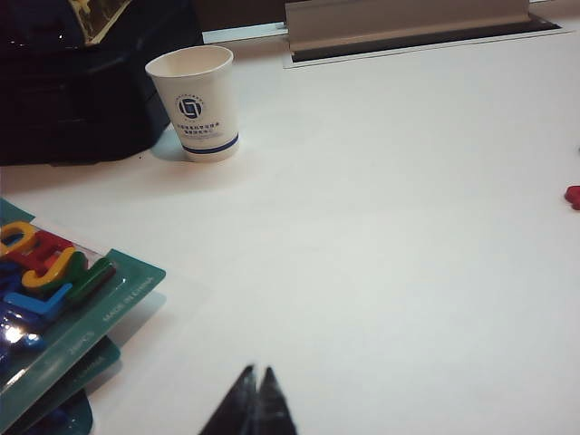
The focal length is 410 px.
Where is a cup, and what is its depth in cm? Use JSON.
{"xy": [192, 77], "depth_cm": 32.7}
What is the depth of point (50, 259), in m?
0.247
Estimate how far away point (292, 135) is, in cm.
41.3
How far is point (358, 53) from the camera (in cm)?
57.9
